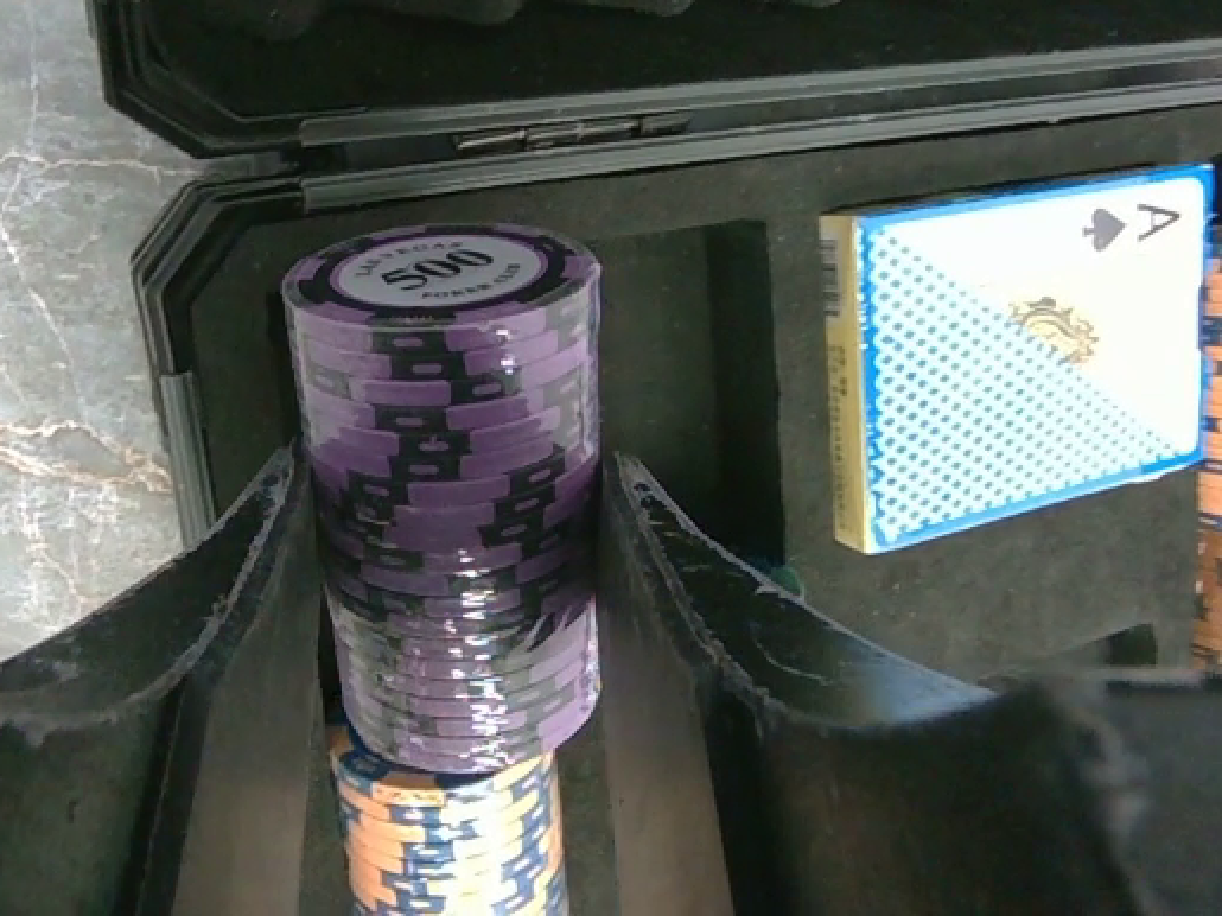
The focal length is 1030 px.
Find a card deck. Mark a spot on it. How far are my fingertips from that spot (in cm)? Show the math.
Where the fingertips would meet: at (465, 478), depth ≈ 14.9 cm
Card deck: at (1012, 359), depth ≈ 19.9 cm
Ahead = object depth − fingertip depth = 19.9 − 14.9 = 5.0 cm
Right of the fingertips ≈ 10.6 cm
Down from the fingertips ≈ -1.7 cm
Straight-line distance = √(ahead² + right² + down²) = √(5.0² + 10.6² + (-1.7)²) = 11.8 cm
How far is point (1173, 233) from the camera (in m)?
0.209
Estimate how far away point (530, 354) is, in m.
0.120
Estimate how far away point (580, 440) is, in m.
0.130
